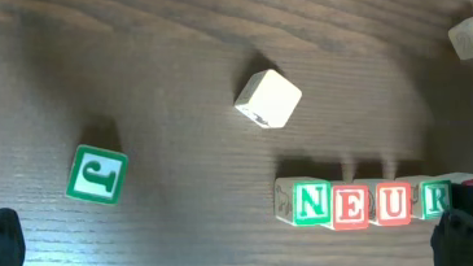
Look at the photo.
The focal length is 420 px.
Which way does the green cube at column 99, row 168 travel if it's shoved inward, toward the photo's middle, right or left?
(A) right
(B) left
A
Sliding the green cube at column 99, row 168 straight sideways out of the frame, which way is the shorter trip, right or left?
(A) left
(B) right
A
